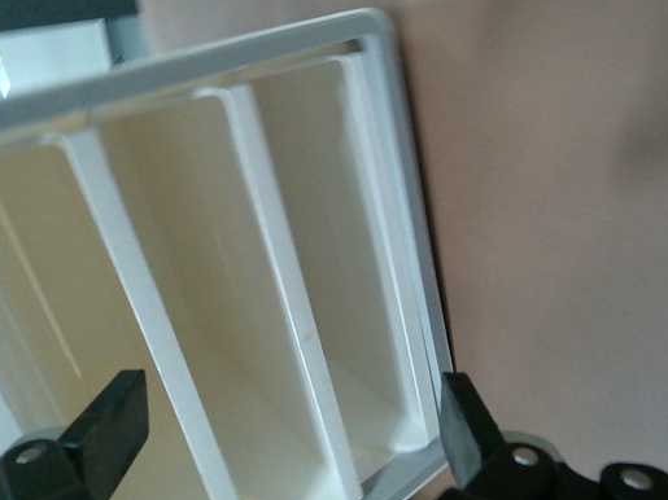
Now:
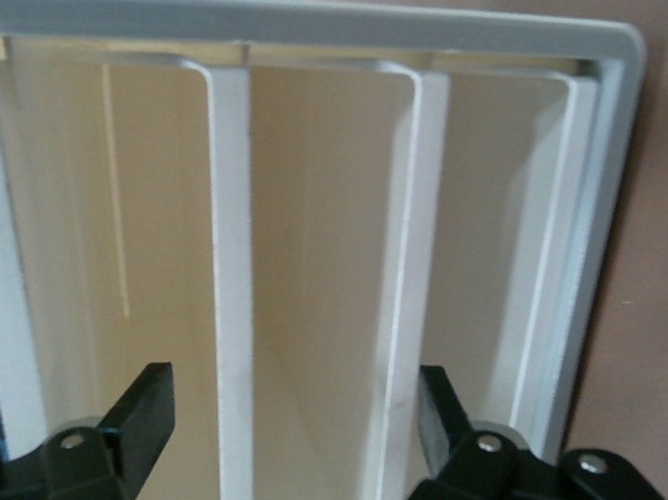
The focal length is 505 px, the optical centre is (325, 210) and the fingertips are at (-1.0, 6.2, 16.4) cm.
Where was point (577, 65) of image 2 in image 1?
[346, 45]
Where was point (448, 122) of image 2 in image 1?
[264, 116]
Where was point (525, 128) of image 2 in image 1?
[332, 99]
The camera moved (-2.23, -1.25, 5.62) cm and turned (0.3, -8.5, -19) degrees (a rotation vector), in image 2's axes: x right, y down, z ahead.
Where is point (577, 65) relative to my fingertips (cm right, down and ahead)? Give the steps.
Same point in image 1: (346, 45)
Lens distortion: small
With the camera's turn undone = (346, 45) rotated by (-0.3, 8.5, 19) degrees = (475, 72)
Disparity in x = 475 − 577 = -102 px
Pixels from centre = 475 − 325 = 150 px
Depth = (focal length × move right − pixels from centre × move ahead) / disparity = (505 × (-2.23) − 150 × 5.62) / (-102) = (-1126.15 − 843) / (-102) = -1969.15 / (-102) = 19.3 cm
Right of the camera = (x − centre x) × depth / focal length = (577 − 325) × 19.3 / 505 = 9.6 cm
Down from the camera = (y − centre y) × depth / focal length = (65 − 210) × 19.3 / 505 = -5.5 cm
From the fingertips = (right, down, depth) − fingertips = (9.6, -5.5, 19.3) − (-1.0, 6.2, 16.4) = (10.6, -11.7, 2.9) cm
Would closing now pinch that exact spot? no
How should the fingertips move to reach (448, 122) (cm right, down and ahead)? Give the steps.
Same point in image 1: (264, 116)
Lens distortion: small
With the camera's turn undone = (264, 116) rotated by (-0.3, 8.5, 19) degrees = (371, 117)
Disparity in x = 371 − 448 = -77 px
Pixels from centre = 371 − 325 = 46 px
Depth = (focal length × move right − pixels from centre × move ahead) / disparity = (505 × (-2.23) − 46 × 5.62) / (-77) = (-1126.15 − 258.52) / (-77) = -1384.67 / (-77) = 18.0 cm
Right of the camera = (x − centre x) × depth / focal length = (448 − 325) × 18.0 / 505 = 4.4 cm
Down from the camera = (y − centre y) × depth / focal length = (122 − 210) × 18.0 / 505 = -3.1 cm
From the fingertips = (right, down, depth) − fingertips = (4.4, -3.1, 18.0) − (-1.0, 6.2, 16.4) = (5.4, -9.3, 1.6) cm
Would closing now pinch that exact spot? no
